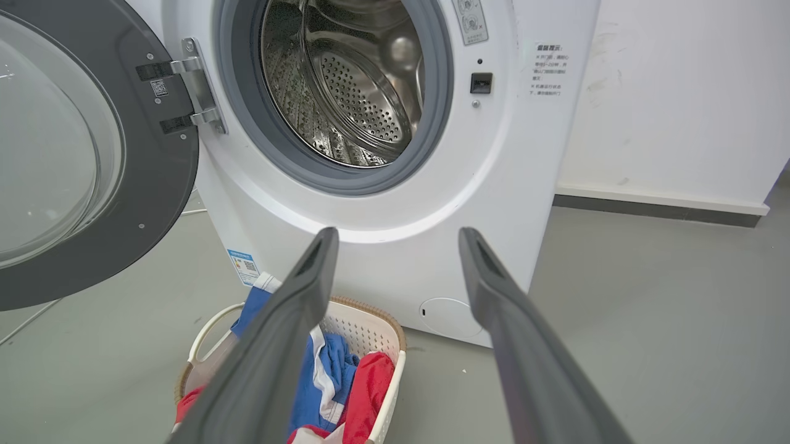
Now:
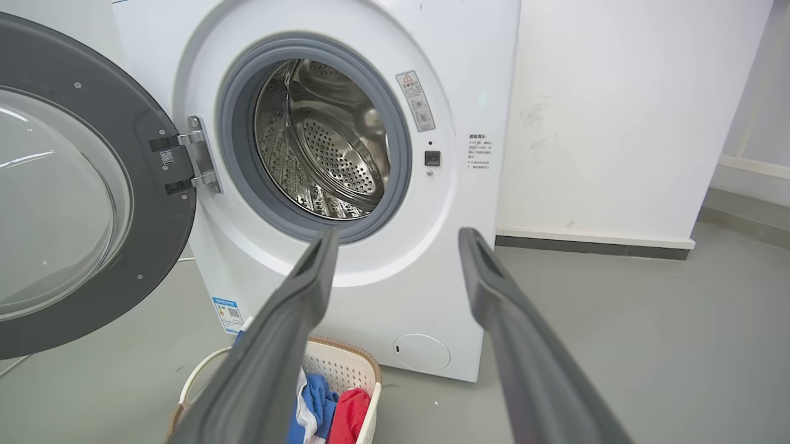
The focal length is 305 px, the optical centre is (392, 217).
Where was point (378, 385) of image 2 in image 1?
[402, 353]
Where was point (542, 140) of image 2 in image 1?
[602, 79]
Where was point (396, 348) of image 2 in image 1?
[422, 311]
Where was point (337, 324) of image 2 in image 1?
[357, 284]
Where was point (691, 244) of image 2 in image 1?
[764, 210]
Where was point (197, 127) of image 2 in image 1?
[193, 52]
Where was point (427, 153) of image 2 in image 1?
[474, 76]
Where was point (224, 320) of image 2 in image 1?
[241, 273]
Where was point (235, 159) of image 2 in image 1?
[239, 91]
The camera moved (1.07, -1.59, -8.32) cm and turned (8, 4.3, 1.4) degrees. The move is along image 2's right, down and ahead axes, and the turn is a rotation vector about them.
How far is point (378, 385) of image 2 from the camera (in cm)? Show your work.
Same point in image 1: (402, 353)
Lens distortion: small
Without the rotation = (402, 353) rotated by (-8, -4.3, -1.4) degrees = (383, 408)
Shift in y = 408 - 385 = 23 px
Pixels from centre = 408 - 217 = 191 px
Depth = (focal length * move down - pixels from centre * move ahead) / shift = (305 * (-1.59) - 191 * (-8.32)) / 23 = (-484.95 - (-1589.12)) / 23 = 1104.17 / 23 = 48.0 cm
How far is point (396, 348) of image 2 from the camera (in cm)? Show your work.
Same point in image 1: (422, 311)
Lens distortion: small
Without the rotation = (422, 311) rotated by (-8, -4.3, -1.4) degrees = (403, 359)
Shift in y = 359 - 348 = 11 px
Pixels from centre = 359 - 217 = 142 px
Depth = (focal length * move down - pixels from centre * move ahead) / shift = (305 * (-1.59) - 142 * (-8.32)) / 11 = (-484.95 - (-1181.44)) / 11 = 696.49 / 11 = 63.3 cm
